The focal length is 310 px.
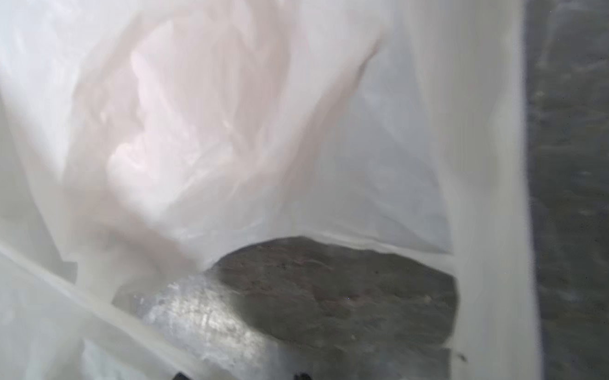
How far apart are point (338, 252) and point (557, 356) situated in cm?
8.0

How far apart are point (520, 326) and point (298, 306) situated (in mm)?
79

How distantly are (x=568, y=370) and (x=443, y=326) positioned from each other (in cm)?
4.0

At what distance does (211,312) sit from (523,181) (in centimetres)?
13.3

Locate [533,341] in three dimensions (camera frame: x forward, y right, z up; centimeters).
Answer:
(12.6, 8.0, -5.2)

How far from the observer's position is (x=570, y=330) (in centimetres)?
12.5

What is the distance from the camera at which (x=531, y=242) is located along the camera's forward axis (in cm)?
12.9

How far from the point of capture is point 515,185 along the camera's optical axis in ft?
0.428

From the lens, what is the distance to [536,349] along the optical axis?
0.126m

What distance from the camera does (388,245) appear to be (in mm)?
131

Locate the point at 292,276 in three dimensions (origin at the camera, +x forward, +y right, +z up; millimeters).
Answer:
(133, -6, -36)

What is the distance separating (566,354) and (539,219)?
0.044 meters

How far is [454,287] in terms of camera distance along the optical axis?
12.9 centimetres

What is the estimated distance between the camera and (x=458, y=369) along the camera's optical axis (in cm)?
12.6

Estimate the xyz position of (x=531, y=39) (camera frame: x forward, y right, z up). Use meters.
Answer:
(0.135, 0.080, 0.051)

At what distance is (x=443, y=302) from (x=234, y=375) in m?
0.091

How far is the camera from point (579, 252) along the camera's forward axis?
128 mm

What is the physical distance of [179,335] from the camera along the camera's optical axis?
0.440 feet
